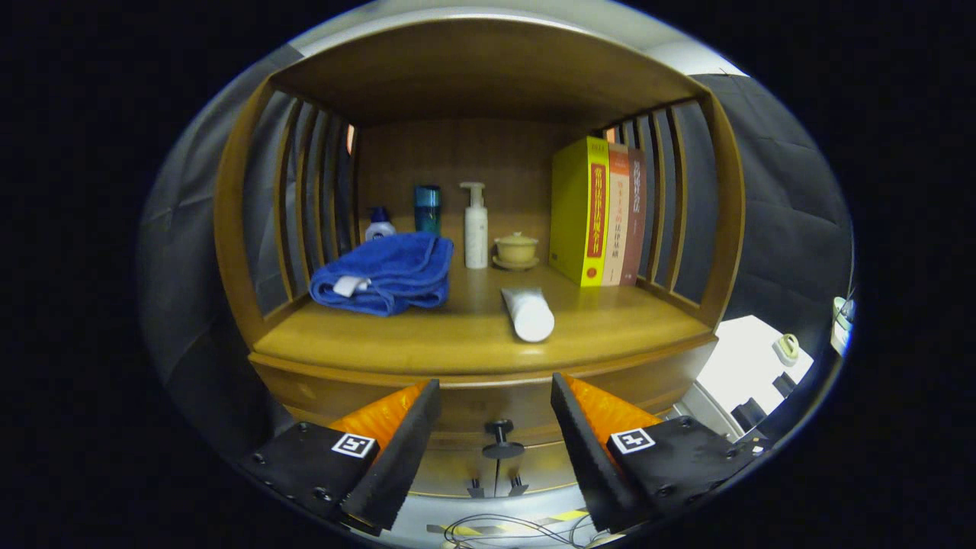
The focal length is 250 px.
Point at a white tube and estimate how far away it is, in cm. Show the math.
Pixel: (528, 314)
Opposite edges: (508, 319), (548, 306)
Size in the image = √((548 − 508)² + (319 − 306)²) = 42 px
Real size ≈ 4.0 cm
Distance = focal length × real size ÷ size in the image = 250 × 4.0 ÷ 42 = 23.8 cm
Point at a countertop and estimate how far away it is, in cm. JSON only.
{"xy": [457, 336], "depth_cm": 23.8}
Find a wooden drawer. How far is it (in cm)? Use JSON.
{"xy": [489, 405], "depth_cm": 18.3}
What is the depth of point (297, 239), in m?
0.27
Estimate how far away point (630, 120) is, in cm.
31.8
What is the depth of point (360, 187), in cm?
43.7
